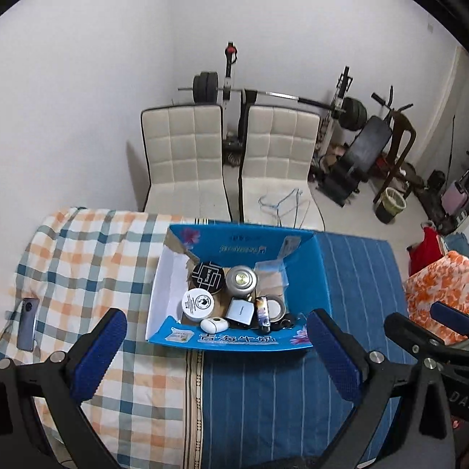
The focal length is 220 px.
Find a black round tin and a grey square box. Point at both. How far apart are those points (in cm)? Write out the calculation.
Black round tin: at (209, 276), depth ≈ 48.0 cm
Grey square box: at (241, 310), depth ≈ 44.1 cm
Offset across the image ≈ 9.5 cm
Depth offset = 48.0 − 44.1 = 3.9 cm
Total distance = √(offset across the image² + depth offset²) = √(9.5² + 3.9²) = 10.3 cm
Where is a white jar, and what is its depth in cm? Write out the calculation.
Position in the image: (198, 302)
Opposite edges: (188, 319), (206, 290)
Apparent size = √((206 − 188)² + (319 − 290)²) = 34 px
Actual size ≈ 6.9 cm
Depth = focal length × actual size / apparent size = 220 × 6.9 / 34 = 44.6 cm
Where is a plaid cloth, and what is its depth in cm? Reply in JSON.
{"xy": [84, 259], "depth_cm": 51.3}
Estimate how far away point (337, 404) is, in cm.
34.4
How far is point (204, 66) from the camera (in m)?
1.429
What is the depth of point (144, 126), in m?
0.904
